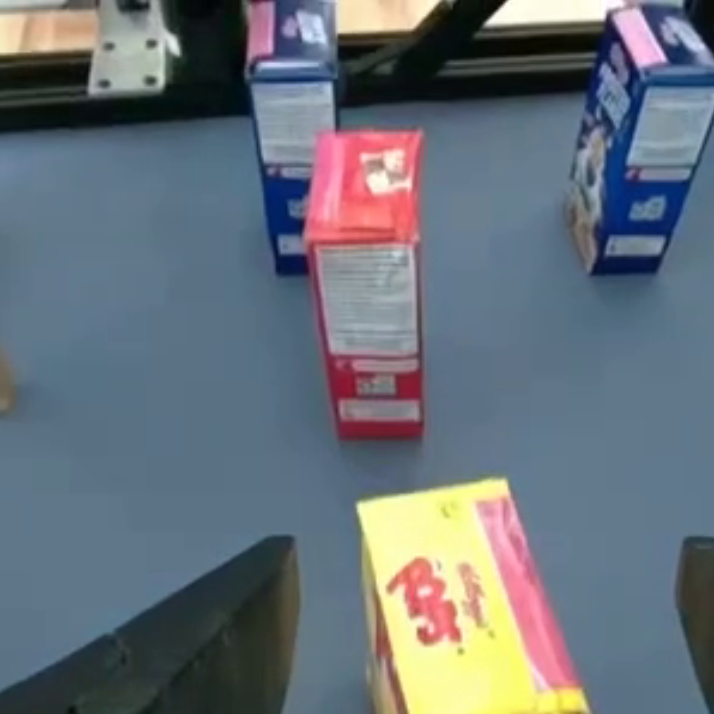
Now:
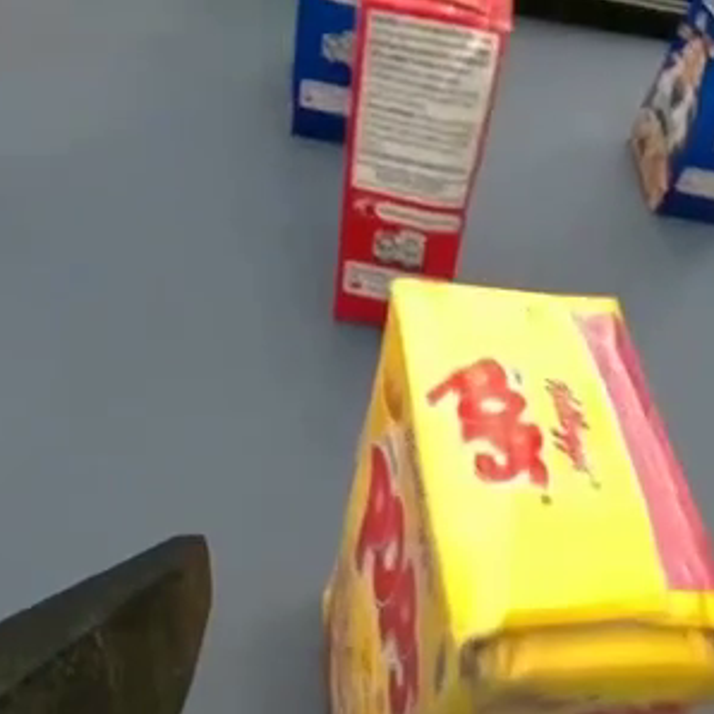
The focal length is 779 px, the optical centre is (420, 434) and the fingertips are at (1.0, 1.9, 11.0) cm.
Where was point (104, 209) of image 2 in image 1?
[145, 381]
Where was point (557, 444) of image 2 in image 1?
[465, 611]
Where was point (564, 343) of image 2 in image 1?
[468, 531]
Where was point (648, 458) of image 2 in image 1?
[523, 605]
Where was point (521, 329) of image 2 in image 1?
[440, 527]
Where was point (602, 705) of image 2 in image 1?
out of view
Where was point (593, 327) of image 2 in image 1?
[488, 511]
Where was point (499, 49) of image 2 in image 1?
[414, 252]
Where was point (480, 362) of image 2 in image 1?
[415, 561]
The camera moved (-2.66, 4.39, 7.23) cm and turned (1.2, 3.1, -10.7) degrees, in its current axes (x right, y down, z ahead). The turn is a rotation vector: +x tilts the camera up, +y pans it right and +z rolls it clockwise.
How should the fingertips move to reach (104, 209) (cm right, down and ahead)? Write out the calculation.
In image 1: (145, 381)
Lens distortion: small
Corrected for the turn = (145, 381) rotated by (-1.2, -3.1, 10.7) degrees = (111, 341)
Parallax in y = 341 - 209 = 132 px
Pixels from centre = 341 - 434 = -93 px
Depth = (focal length * move down - pixels from centre * move ahead) / parallax = (779 * 4.39 - (-93) * 7.23) / 132 = (3419.81 - (-672.39)) / 132 = 4092.2 / 132 = 31.0 cm
Right of the camera = (x - centre x) * depth / focal length = (104 - 420) * 31.0 / 779 = -12.6 cm
Down from the camera = (y - centre y) * depth / focal length = (209 - 434) * 31.0 / 779 = -9.0 cm
From the fingertips = (right, down, depth) - fingertips = (-12.6, -9.0, 31.0) - (1.0, 1.9, 11.0) = (-13.6, -10.9, 20.0) cm
Would closing now pinch that exact spot? no
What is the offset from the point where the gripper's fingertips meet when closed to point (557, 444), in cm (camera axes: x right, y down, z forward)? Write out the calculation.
In image 1: (465, 611)
Lens distortion: small
Corrected for the turn = (465, 611) rotated by (-1.2, -3.1, 10.7) degrees = (388, 629)
Parallax in y = 629 - 444 = 185 px
Pixels from centre = 629 - 434 = 195 px
Depth = (focal length * move down - pixels from centre * move ahead) / parallax = (779 * 4.39 - 195 * 7.23) / 185 = (3419.81 - 1409.85) / 185 = 2009.96 / 185 = 10.9 cm
Right of the camera = (x - centre x) * depth / focal length = (557 - 420) * 10.9 / 779 = 1.9 cm
Down from the camera = (y - centre y) * depth / focal length = (444 - 434) * 10.9 / 779 = 0.1 cm
From the fingertips = (right, down, depth) - fingertips = (1.9, 0.1, 10.9) - (1.0, 1.9, 11.0) = (0.9, -1.8, -0.1) cm
Would closing now pinch that exact spot? maybe
